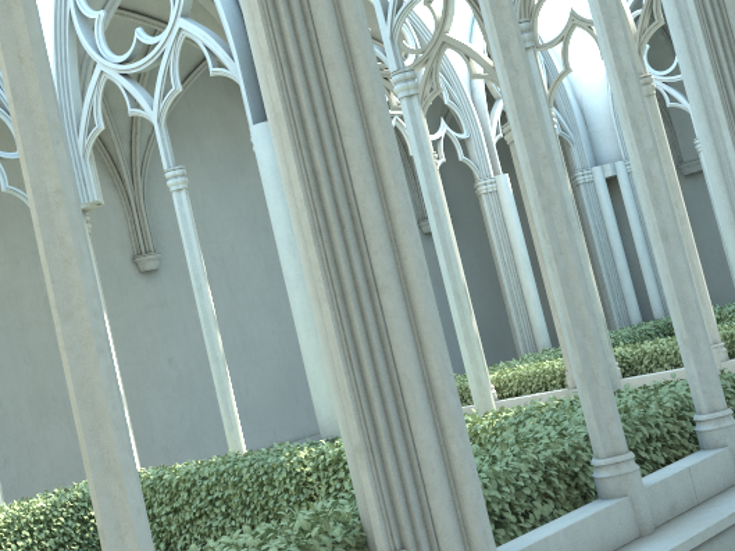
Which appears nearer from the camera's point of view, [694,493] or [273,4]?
[273,4]

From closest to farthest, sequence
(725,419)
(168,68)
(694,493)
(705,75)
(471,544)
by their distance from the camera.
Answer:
(471,544) → (694,493) → (725,419) → (705,75) → (168,68)

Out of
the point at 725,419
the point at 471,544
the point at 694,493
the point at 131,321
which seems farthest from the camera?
the point at 131,321

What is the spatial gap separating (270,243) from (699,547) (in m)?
17.2

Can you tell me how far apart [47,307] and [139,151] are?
3333mm

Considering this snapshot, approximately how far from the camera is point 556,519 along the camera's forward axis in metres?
6.59

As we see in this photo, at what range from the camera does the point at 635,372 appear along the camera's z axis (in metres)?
15.8

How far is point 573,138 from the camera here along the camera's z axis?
79.4 feet

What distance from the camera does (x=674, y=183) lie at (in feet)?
48.1

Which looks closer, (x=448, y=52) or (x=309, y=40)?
(x=309, y=40)

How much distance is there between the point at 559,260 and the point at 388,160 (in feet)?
5.73

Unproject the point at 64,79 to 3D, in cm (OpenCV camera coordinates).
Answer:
(-356, -231, 1427)

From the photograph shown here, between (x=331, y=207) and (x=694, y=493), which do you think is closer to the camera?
(x=331, y=207)

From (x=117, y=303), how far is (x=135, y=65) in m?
7.64

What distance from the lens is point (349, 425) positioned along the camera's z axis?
548 centimetres

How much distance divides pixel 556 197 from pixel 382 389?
2018mm

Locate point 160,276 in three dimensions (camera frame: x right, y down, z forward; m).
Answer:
(-3.58, 0.02, 21.18)

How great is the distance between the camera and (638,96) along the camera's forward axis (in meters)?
7.97

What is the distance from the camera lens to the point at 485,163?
21.6m

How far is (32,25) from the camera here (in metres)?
4.50

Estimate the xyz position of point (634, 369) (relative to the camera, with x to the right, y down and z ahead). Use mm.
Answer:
(3461, 1221, 16279)

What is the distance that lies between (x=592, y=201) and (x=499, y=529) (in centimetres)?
1812

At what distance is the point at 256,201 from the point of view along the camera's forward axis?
76.5 feet
